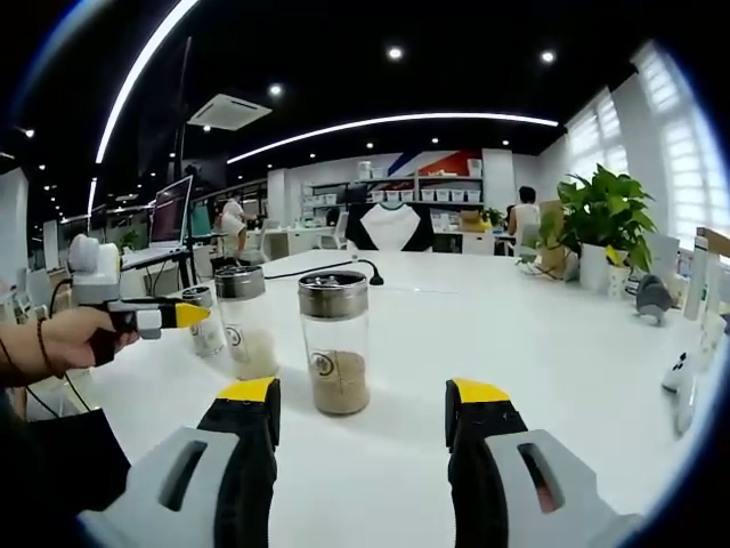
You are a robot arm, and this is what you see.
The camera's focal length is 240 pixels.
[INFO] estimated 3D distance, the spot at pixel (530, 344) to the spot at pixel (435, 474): 24.6cm.
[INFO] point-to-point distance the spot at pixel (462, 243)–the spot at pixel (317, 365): 276.4cm.
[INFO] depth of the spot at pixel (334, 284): 16.7cm.
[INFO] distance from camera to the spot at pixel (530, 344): 27.1cm.
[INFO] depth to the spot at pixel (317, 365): 17.6cm.
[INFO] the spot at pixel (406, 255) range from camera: 108.2cm.
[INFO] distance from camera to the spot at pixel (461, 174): 456.3cm.
